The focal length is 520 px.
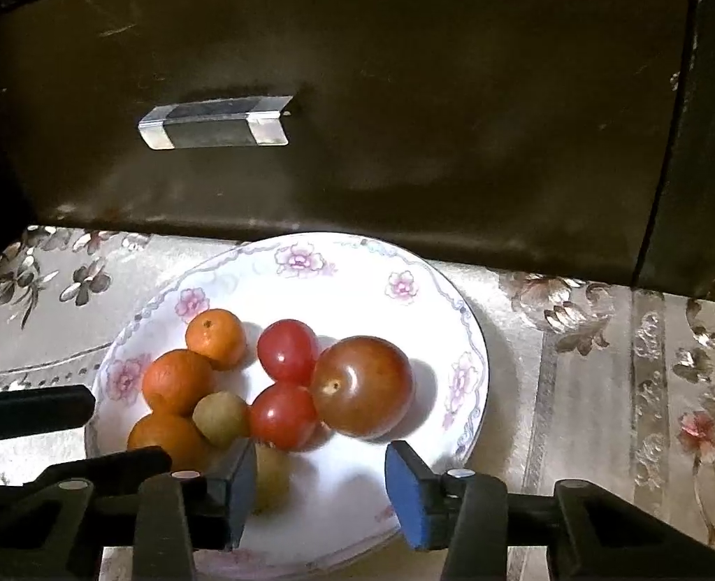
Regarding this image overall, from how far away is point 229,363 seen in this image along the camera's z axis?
0.244 m

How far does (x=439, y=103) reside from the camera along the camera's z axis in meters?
0.224

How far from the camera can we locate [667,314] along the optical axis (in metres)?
0.236

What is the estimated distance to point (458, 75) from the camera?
0.211 metres

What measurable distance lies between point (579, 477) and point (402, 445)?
0.110 m

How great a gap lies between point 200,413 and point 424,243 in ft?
0.492

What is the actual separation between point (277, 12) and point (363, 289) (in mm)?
143

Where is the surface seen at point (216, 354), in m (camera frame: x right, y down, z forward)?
(-0.067, 0.030, 0.240)

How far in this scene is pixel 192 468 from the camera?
0.197m

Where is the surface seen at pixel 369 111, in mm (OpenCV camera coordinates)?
(6, -85, 238)

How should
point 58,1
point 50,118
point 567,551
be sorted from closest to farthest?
point 567,551, point 58,1, point 50,118

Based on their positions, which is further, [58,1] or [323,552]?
[58,1]

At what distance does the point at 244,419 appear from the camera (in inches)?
8.34

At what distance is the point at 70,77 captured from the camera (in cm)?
26.7

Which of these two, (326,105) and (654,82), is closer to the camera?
(654,82)

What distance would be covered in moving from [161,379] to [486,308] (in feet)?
0.532

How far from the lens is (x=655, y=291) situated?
250mm
